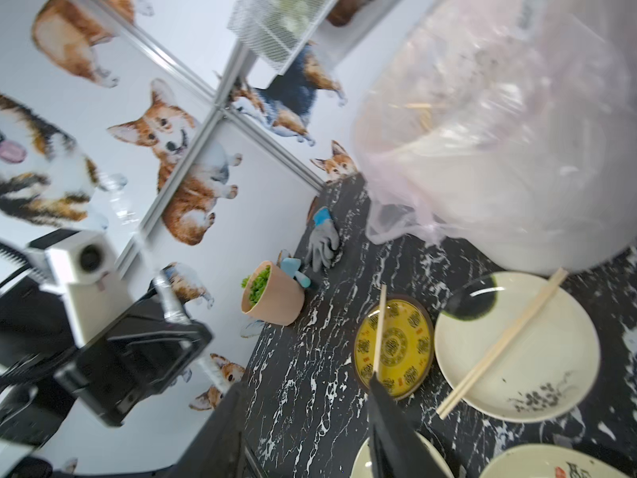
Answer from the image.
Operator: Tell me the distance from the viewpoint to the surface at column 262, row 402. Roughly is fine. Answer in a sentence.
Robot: The estimated depth of the surface at column 262, row 402 from the camera is 63 cm.
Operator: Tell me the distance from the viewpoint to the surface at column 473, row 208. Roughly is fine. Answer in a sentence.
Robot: The estimated depth of the surface at column 473, row 208 from the camera is 23 cm.
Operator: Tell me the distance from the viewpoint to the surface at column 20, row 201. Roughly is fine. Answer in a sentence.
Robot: The estimated depth of the surface at column 20, row 201 from the camera is 56 cm.
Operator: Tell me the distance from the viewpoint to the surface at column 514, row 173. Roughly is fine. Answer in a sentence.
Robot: The estimated depth of the surface at column 514, row 173 from the camera is 19 cm.
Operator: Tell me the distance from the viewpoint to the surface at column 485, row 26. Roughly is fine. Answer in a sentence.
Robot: The estimated depth of the surface at column 485, row 26 from the camera is 27 cm.
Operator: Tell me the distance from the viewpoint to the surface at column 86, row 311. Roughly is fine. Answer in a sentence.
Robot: The estimated depth of the surface at column 86, row 311 from the camera is 19 cm.
